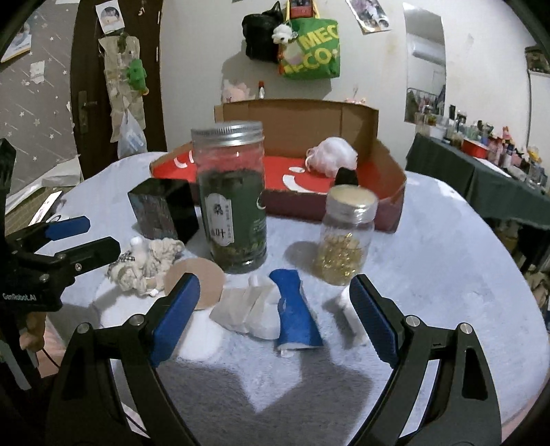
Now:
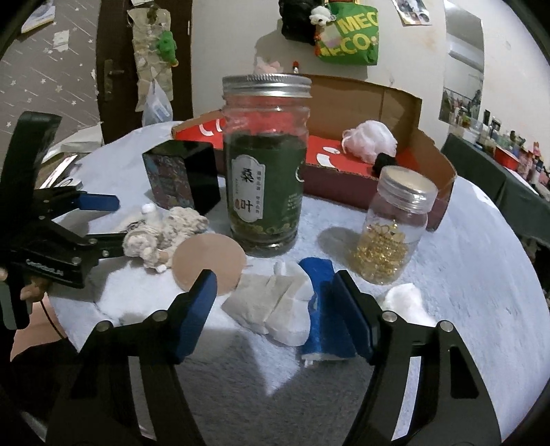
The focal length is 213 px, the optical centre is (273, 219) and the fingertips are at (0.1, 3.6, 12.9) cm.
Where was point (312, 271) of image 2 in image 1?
[280, 280]
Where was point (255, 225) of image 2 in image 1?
[229, 247]
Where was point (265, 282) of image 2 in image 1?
[242, 293]
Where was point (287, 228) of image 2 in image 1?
[256, 247]
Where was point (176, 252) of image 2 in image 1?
[166, 277]
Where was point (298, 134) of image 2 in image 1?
[256, 172]
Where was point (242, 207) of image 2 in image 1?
[217, 234]
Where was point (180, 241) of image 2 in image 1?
[166, 267]
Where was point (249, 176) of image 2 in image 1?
[219, 209]
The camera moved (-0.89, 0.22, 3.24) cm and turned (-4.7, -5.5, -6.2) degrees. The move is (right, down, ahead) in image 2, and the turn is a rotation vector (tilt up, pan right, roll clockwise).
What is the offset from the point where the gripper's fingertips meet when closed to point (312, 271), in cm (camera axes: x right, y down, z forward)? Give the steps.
In image 1: (280, 280)
Lens distortion: too large to triangulate
Depth ≈ 13.4 cm
Right of the camera = (x − centre x) × depth / focal length = (312 − 273) × 13.4 / 213 = 2.5 cm
Down from the camera = (y − centre y) × depth / focal length = (271 − 219) × 13.4 / 213 = 3.3 cm
From the fingertips = (right, down, depth) − fingertips = (2.5, 3.3, 13.4) − (0.1, 3.6, 12.9) = (2.4, -0.3, 0.5) cm
Would the fingertips close on that exact spot? maybe
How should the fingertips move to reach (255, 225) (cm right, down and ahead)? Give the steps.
In image 1: (229, 247)
Lens distortion: small
Corrected for the turn = (229, 247) rotated by (4.7, 5.5, 6.2) degrees = (248, 225)
Shift in x = 248 − 255 = -7 px, too small to triangulate
Depth ≈ 14.2 cm
Right of the camera = (x − centre x) × depth / focal length = (255 − 273) × 14.2 / 213 = -1.2 cm
Down from the camera = (y − centre y) × depth / focal length = (225 − 219) × 14.2 / 213 = 0.4 cm
From the fingertips = (right, down, depth) − fingertips = (-1.2, 0.4, 14.2) − (0.1, 3.6, 12.9) = (-1.3, -3.2, 1.3) cm
Would the fingertips close on that exact spot? no
